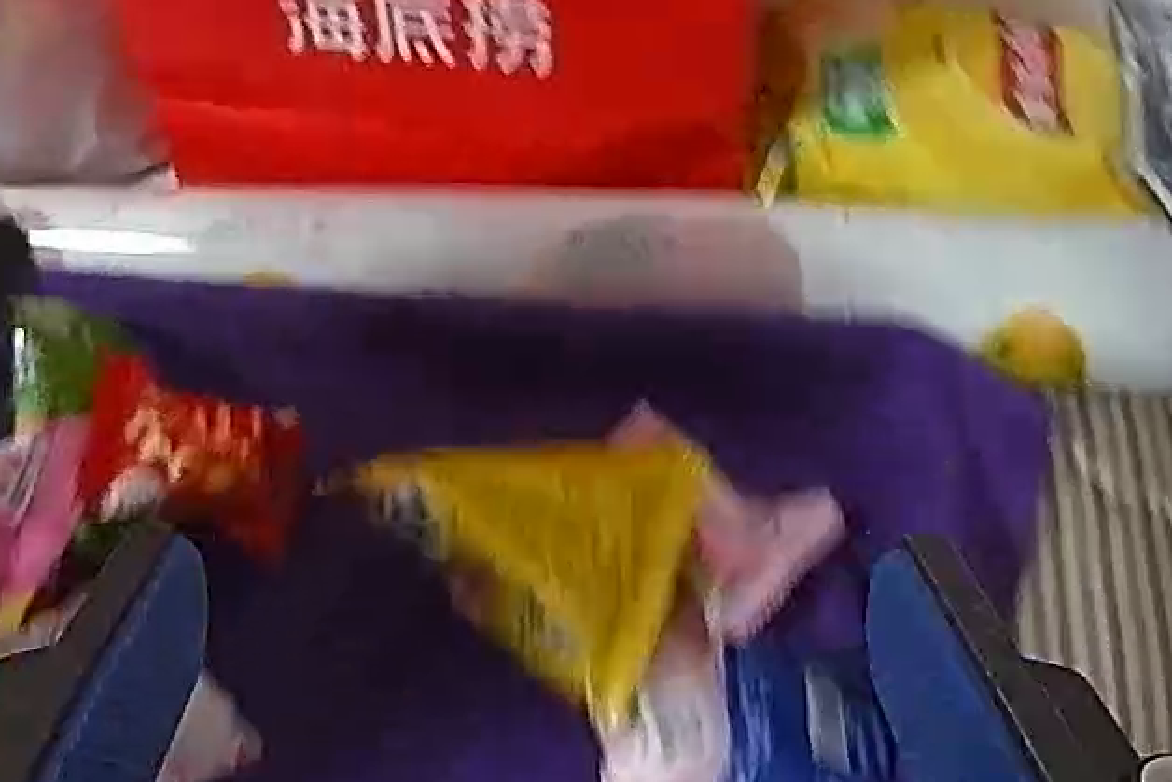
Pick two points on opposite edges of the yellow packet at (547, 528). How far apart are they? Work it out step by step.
Physical size ≈ 5.5 cm
Edges: (470, 615), (619, 448)
Apparent size = √((619 − 470)² + (615 − 448)²) = 224 px
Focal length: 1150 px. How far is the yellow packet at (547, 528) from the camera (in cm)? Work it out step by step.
Depth = focal length × physical size / apparent size = 1150 × 5.5 / 224 = 28.2 cm
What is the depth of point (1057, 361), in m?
0.33
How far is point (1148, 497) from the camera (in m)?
0.32
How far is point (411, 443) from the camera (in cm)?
34.5
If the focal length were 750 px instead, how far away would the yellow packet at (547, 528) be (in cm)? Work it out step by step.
Depth = focal length × physical size / apparent size = 750 × 5.5 / 224 = 18.4 cm
